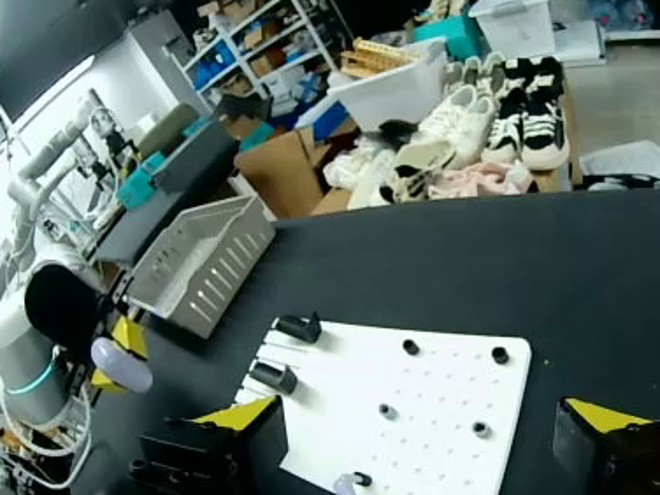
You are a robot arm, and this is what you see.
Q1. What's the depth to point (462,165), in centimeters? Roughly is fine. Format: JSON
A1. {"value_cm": 86}

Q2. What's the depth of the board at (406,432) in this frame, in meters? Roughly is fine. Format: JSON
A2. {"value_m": 0.26}

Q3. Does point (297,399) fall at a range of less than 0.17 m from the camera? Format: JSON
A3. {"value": false}

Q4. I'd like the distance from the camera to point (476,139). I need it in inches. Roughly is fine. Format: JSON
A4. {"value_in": 34}

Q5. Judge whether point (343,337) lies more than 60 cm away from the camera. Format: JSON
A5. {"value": false}

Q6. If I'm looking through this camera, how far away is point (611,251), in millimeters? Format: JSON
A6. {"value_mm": 257}

